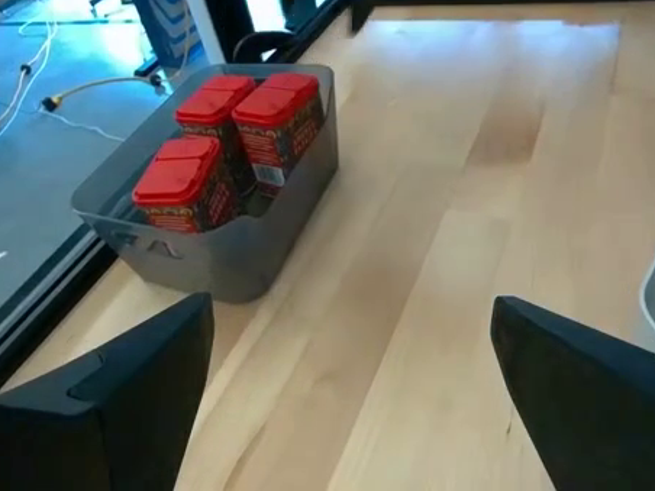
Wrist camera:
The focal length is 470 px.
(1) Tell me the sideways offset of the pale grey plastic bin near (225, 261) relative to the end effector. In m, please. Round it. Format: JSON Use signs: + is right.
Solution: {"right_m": -0.06}
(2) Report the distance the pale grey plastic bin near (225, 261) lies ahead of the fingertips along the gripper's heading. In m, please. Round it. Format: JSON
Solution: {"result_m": 0.18}
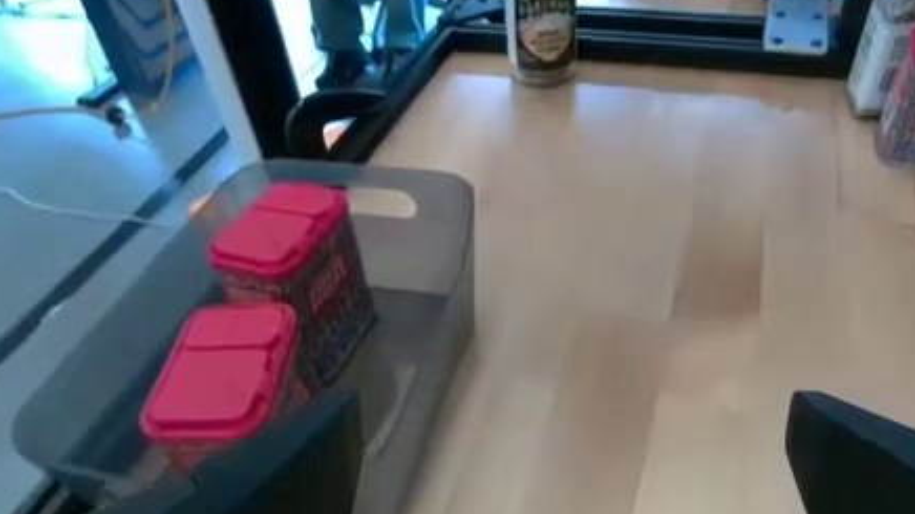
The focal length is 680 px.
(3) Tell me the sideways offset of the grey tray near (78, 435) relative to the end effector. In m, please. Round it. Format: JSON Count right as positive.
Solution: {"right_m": -0.18}
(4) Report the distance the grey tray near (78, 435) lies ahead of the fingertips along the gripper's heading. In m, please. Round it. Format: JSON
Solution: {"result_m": 0.14}
